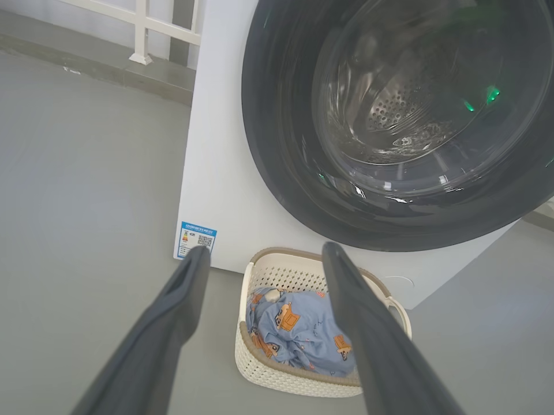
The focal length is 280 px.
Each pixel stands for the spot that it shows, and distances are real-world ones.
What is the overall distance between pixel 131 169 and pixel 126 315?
1.342 feet

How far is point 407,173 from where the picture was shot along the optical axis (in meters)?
0.469

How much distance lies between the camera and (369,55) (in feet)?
1.224

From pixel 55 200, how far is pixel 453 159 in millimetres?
772

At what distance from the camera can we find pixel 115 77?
1017 mm

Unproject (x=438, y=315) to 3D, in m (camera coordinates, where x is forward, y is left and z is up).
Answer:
(0.738, -0.411, -0.277)

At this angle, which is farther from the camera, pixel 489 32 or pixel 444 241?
pixel 444 241

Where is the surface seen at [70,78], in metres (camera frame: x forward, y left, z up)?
(0.994, 0.748, 0.468)

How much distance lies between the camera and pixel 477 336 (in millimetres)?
727

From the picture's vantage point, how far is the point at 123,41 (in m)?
1.054

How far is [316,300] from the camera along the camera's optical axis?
0.551 m

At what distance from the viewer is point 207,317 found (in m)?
0.531

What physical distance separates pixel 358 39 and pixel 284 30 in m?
0.107

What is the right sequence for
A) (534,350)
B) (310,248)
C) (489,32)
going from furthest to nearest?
(534,350) → (310,248) → (489,32)

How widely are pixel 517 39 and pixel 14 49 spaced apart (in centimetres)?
138.6

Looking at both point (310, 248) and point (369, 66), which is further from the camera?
point (310, 248)

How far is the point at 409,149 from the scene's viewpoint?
1.518 feet

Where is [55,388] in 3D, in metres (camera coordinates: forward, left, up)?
(0.380, 0.303, -0.249)

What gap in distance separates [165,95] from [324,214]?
0.857 metres

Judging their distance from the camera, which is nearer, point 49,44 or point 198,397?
point 198,397

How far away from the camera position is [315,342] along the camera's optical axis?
47.8cm

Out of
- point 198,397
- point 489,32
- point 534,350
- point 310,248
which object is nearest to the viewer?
point 489,32

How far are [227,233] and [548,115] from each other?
0.497 m
